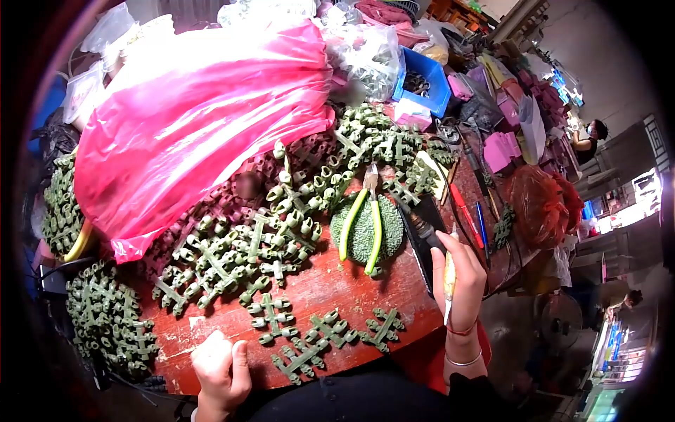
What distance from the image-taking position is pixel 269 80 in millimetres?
219

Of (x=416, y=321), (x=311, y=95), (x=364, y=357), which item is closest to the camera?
(x=311, y=95)

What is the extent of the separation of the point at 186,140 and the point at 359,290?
294 mm

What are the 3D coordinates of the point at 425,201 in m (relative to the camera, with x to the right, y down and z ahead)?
(0.134, -0.034, 0.355)

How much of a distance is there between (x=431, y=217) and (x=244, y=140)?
30.4 cm

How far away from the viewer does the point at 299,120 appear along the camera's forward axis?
0.218 meters

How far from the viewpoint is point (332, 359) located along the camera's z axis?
0.255m

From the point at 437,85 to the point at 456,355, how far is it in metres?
0.559

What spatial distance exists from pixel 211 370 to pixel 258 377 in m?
0.091

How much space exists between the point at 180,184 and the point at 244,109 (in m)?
0.135

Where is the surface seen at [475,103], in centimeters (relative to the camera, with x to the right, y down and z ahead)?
(30.6, -28.2, 39.5)

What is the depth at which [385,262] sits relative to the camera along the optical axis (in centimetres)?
31.0

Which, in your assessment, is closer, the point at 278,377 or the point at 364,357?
the point at 278,377

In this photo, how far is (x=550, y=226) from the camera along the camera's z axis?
0.344 meters

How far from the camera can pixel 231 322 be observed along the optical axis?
23.6 centimetres

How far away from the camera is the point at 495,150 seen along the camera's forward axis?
41.7cm

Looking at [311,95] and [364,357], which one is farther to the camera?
[364,357]

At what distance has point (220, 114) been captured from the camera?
189 mm

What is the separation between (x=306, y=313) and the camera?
0.877ft

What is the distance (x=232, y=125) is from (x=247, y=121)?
1.9 centimetres

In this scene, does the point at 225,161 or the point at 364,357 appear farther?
the point at 364,357

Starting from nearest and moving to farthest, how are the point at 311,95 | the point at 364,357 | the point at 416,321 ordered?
the point at 311,95 < the point at 364,357 < the point at 416,321

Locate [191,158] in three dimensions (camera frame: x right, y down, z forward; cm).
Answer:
(-16.9, -6.8, 18.3)
